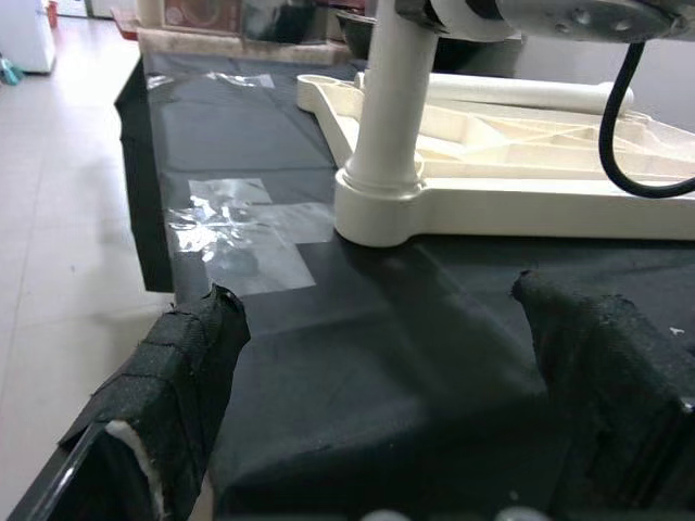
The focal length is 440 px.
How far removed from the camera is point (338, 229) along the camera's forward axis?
27.2cm

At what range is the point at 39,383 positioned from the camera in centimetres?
91.7

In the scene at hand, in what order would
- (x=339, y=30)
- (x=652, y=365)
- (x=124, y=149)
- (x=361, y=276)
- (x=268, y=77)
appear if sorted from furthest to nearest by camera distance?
1. (x=339, y=30)
2. (x=124, y=149)
3. (x=268, y=77)
4. (x=361, y=276)
5. (x=652, y=365)

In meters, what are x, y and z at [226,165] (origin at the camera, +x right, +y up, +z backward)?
(-0.095, 0.071, -0.342)

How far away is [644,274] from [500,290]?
11.3 cm

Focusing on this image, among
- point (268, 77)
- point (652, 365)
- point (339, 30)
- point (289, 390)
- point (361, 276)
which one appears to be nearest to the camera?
point (652, 365)

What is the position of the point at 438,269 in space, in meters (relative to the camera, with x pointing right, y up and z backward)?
(0.051, -0.007, -0.248)

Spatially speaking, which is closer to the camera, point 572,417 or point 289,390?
point 572,417

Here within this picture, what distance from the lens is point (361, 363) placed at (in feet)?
0.591

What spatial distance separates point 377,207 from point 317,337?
0.097m

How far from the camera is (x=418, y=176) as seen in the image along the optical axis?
0.272m

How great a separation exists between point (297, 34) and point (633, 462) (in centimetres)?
119.8

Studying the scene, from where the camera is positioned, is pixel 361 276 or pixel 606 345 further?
pixel 361 276

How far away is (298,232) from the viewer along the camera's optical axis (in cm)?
26.5

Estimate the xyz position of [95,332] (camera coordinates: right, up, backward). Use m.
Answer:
(-0.615, -0.186, -1.060)

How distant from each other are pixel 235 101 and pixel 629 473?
519 mm

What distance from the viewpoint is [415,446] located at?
6.17 inches

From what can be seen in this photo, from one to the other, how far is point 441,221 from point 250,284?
0.130 metres

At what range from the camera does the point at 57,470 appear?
5.3 cm

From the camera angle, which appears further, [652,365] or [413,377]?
[413,377]

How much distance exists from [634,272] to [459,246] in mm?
113

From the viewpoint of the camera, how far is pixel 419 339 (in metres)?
0.197

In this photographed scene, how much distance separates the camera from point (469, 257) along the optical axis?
26.3cm
